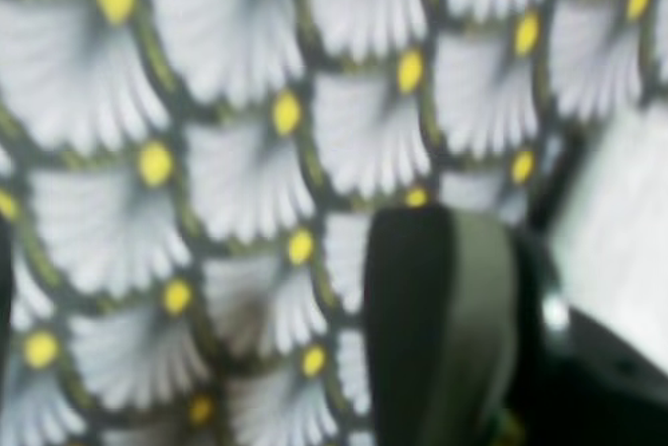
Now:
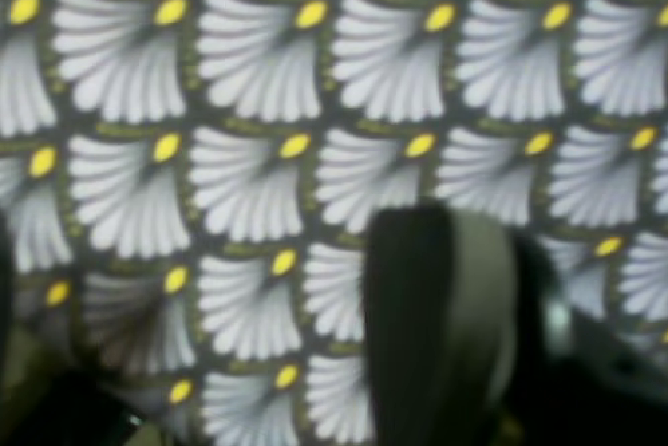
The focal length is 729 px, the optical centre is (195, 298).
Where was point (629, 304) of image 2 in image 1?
[83, 279]
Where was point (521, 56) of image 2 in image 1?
out of view
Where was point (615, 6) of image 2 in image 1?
out of view
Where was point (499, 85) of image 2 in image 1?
out of view
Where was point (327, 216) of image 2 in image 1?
out of view
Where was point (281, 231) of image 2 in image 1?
out of view
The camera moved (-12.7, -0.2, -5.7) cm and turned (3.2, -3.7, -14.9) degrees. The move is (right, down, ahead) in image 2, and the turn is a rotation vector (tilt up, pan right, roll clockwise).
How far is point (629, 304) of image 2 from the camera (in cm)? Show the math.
Same point in image 1: (83, 279)
Lens distortion: small
Without the rotation = (83, 279) rotated by (-3.2, 3.7, 14.9) degrees = (134, 297)
Parallax in x = 134 - 629 = -495 px
Pixels from centre = 134 - 195 = -61 px
Depth = (focal length * move right - pixels from centre * move ahead) / parallax = (729 * (-12.7) - (-61) * (-5.7)) / (-495) = (-9258.3 - 347.7) / (-495) = -9606 / (-495) = 19.4 cm
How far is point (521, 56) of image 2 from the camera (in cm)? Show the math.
Same point in image 1: out of view, so can't triangulate
Depth by eye: about 16.1 cm
